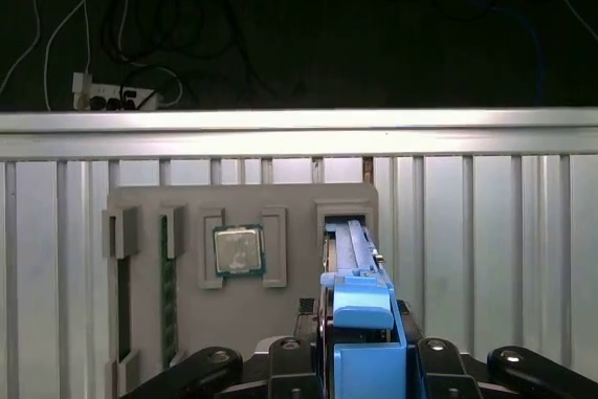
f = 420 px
1. Under the convention that brightness falls off with distance from the lens in a depth image, which object shows up more dimly, the grey fixture block @ 189,310 or the power strip? Return JSON.
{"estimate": "the power strip"}
2. If you stood opposite the camera facing the lens, which side is the power strip on, right or left? Return JSON.
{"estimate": "right"}
3. Would pushing the processor chip @ 238,248 away from the power strip send it rightward in this image? Return JSON.
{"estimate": "yes"}
4. After a left-right mirror of this image, would the grey fixture block @ 189,310 sit in the right or left half? Return JSON.
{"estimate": "right"}
5. After turning the picture upside down, would the processor chip @ 238,248 end up nearer the bottom edge than the grey fixture block @ 189,310? Return JSON.
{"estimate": "yes"}
